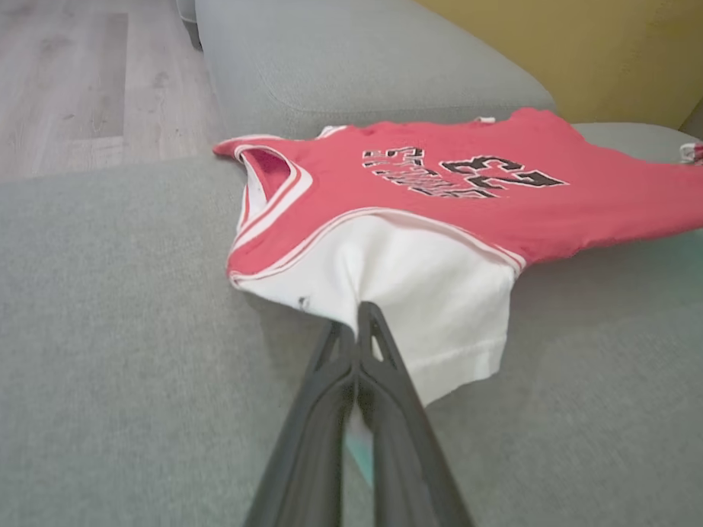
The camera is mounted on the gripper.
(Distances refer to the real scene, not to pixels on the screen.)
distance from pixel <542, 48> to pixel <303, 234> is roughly 816 millimetres
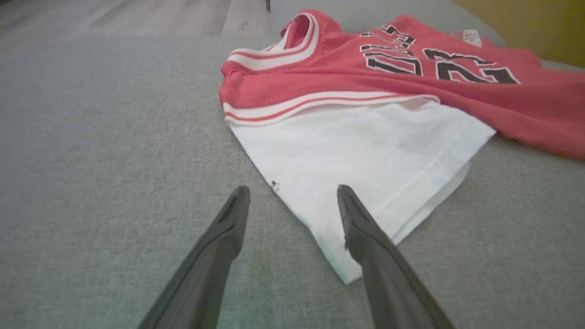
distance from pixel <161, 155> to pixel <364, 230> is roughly 128 millimetres
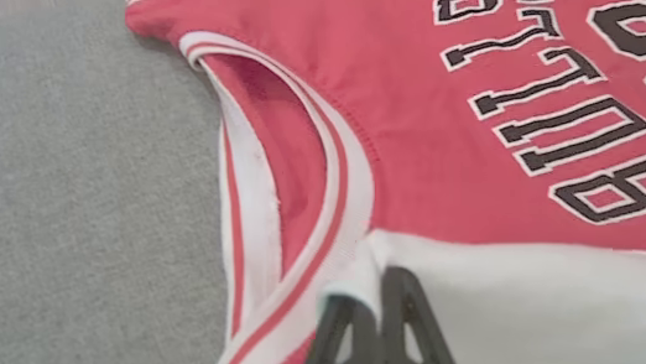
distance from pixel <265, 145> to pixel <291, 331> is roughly 77 millimetres
